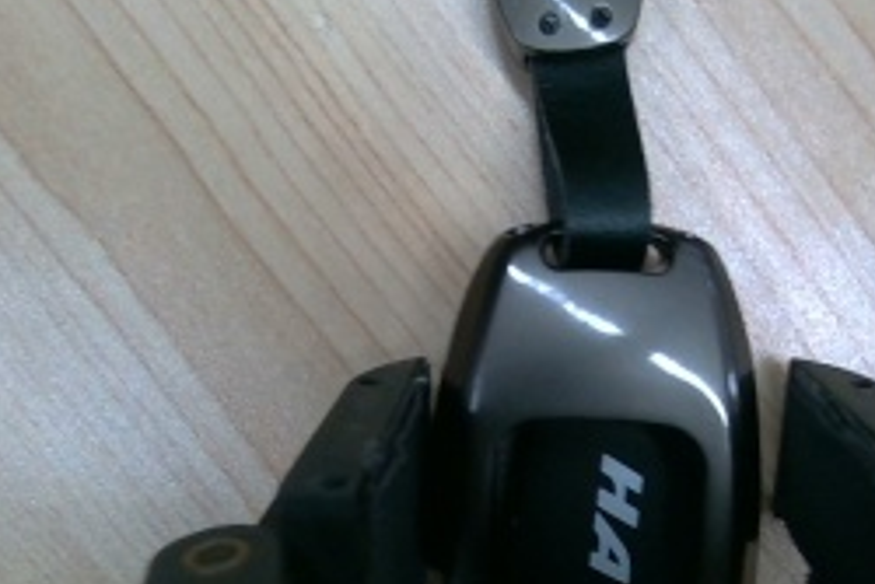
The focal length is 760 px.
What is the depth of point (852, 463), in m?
0.075
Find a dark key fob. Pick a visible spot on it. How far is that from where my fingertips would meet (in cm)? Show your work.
Where the fingertips would meet: pixel (601, 417), depth ~ 11.2 cm
Dark key fob: pixel (596, 417), depth ~ 7.9 cm
Forward = object depth - fingertip depth = 7.9 - 11.2 = -3.3 cm
Right of the fingertips ~ -0.3 cm
Down from the fingertips ~ -0.2 cm
Total distance = sqrt(forward**2 + right**2 + down**2) = sqrt((-3.3)**2 + (-0.3)**2 + (-0.2)**2) = 3.3 cm
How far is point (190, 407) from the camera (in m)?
0.109
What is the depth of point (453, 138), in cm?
10.7
